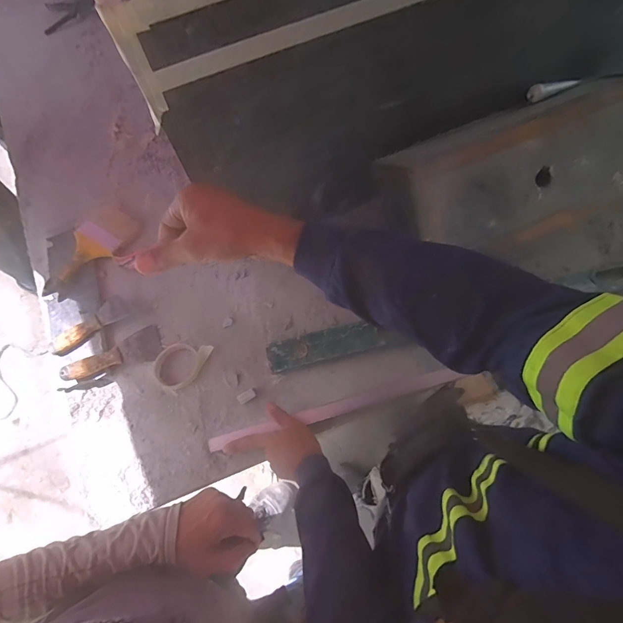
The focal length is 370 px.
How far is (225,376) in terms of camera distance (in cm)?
72.8

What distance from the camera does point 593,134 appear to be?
0.662 metres

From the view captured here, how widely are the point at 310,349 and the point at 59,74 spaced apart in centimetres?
97.6

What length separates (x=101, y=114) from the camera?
3.069 ft

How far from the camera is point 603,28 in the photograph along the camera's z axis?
782 millimetres

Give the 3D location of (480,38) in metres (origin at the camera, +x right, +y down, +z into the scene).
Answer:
(0.310, -0.501, 0.691)

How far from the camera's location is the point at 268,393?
71.8cm

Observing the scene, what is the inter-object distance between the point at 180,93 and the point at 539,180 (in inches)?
23.60

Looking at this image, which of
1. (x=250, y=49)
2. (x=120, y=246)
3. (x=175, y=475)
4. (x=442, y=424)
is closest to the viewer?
(x=250, y=49)

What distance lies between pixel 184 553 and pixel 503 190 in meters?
0.739

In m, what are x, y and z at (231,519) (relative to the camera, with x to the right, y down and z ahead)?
(-0.109, 0.282, 0.501)

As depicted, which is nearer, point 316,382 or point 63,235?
point 316,382

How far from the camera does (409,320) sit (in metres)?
0.363

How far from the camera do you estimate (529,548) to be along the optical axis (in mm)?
240

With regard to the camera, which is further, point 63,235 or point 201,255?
point 63,235

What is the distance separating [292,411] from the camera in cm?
71.4

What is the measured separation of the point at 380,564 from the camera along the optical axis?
453mm

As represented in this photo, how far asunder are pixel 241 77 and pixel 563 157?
0.570 metres

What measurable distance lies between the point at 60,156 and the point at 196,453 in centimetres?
77.8

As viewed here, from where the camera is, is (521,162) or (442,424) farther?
(521,162)

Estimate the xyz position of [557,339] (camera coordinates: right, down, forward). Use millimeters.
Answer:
(183, 21, 278)

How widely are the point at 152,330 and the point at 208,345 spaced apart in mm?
127

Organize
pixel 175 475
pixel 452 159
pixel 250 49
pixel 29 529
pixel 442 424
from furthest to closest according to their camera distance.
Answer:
pixel 29 529 > pixel 175 475 > pixel 452 159 > pixel 442 424 > pixel 250 49
